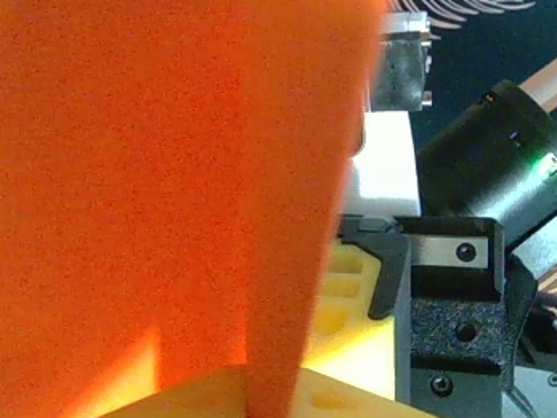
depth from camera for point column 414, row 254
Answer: 20.1cm
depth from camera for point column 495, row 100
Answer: 26.8cm
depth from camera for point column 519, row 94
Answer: 26.3cm
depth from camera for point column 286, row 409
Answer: 7.4cm
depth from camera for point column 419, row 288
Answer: 20.2cm
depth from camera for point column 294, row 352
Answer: 7.0cm
